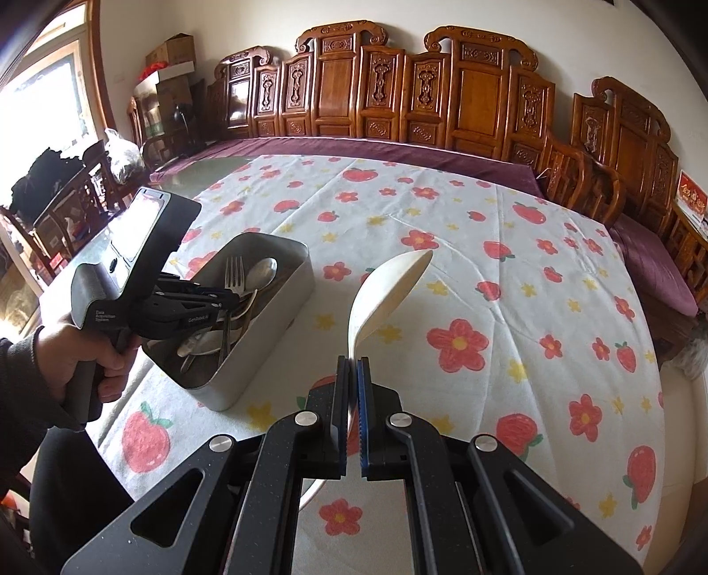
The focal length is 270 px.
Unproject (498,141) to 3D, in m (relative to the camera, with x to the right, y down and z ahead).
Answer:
(0.640, -0.692, 0.928)

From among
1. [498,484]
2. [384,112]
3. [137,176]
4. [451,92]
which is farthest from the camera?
[137,176]

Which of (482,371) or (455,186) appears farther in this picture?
(455,186)

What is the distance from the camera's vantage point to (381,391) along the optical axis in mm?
98

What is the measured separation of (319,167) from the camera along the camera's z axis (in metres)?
0.623

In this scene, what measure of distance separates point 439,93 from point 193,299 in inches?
50.19

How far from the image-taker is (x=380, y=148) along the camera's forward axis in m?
1.028

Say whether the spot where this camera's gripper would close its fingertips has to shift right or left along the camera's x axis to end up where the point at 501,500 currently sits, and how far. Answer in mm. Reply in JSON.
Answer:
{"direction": "right", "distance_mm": 34}

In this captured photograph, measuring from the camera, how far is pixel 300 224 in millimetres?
443

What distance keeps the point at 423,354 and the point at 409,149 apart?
1041 millimetres

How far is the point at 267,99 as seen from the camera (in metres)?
1.241

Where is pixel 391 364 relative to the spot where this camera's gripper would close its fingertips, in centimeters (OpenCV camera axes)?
(3.7, 2.9, 13.5)

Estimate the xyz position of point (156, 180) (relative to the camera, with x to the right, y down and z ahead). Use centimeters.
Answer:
(-116.5, -70.1, 119.8)

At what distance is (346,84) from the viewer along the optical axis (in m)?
1.052

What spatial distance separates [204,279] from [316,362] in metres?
0.176

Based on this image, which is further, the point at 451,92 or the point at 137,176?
the point at 137,176

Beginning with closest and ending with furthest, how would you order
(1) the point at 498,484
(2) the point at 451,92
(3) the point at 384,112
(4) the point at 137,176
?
1. (1) the point at 498,484
2. (2) the point at 451,92
3. (3) the point at 384,112
4. (4) the point at 137,176

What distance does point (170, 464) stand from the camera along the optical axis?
0.188m

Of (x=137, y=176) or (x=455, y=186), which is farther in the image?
(x=137, y=176)

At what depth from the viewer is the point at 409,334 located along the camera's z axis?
0.287 metres

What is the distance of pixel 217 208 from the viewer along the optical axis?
522mm

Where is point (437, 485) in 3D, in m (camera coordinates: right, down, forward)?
(0.021, 0.045, 0.052)

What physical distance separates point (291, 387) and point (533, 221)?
516mm

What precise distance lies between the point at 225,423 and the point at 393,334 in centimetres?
19.7

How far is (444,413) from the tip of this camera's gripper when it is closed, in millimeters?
145

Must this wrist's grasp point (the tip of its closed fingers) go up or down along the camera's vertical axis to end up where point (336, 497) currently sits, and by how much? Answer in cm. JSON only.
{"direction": "down", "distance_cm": 12.7}

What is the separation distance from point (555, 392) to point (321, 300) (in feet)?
0.963
